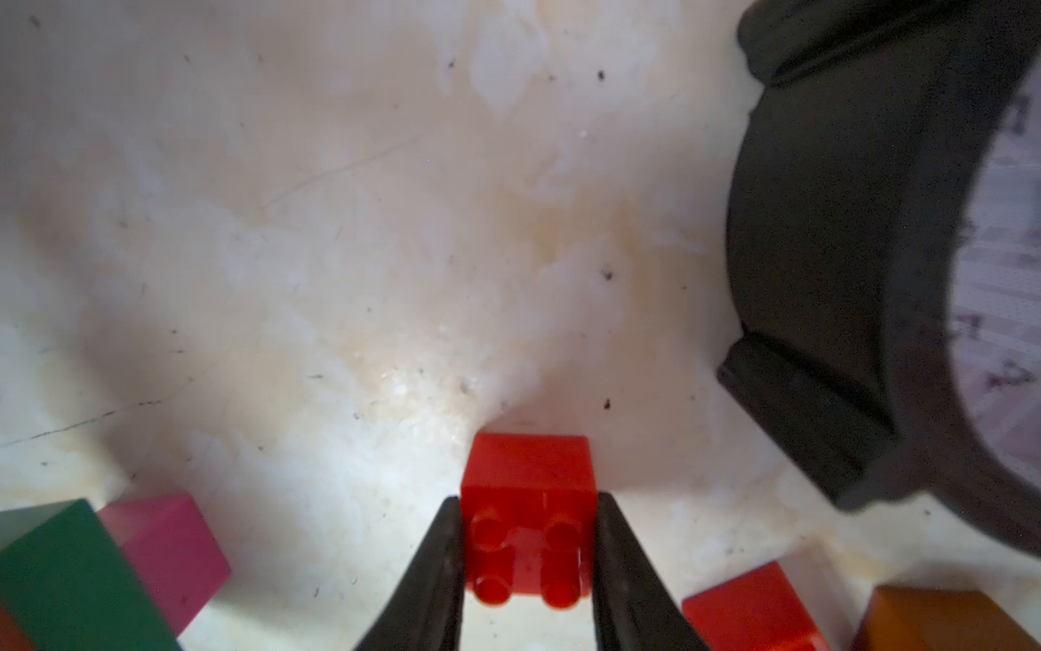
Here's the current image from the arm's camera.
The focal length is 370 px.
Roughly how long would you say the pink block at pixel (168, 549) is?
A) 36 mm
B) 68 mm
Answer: A
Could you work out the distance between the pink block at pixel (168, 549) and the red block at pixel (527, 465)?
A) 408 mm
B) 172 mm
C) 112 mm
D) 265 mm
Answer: C
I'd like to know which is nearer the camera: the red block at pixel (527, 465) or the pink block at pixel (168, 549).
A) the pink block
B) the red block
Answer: B
